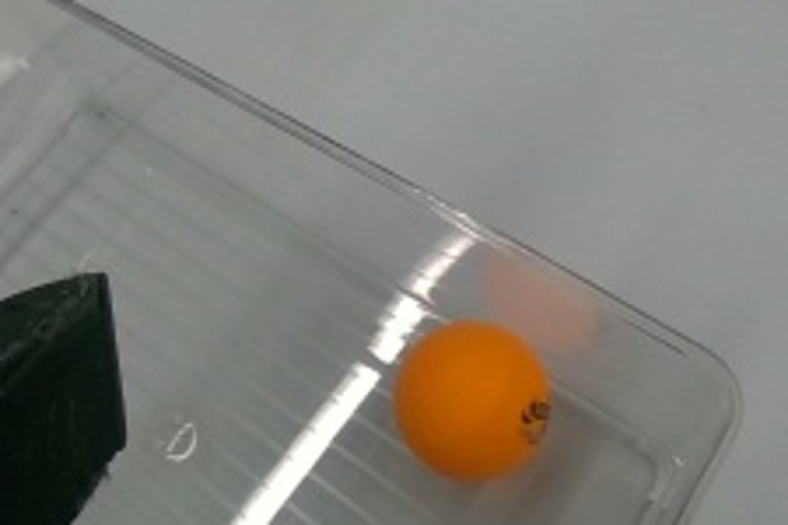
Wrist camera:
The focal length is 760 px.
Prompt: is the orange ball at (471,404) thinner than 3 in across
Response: yes

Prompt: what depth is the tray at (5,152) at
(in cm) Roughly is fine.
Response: 29 cm

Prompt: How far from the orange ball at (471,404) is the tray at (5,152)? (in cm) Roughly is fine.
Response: 22 cm

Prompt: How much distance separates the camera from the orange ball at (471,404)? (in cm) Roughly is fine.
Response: 18 cm

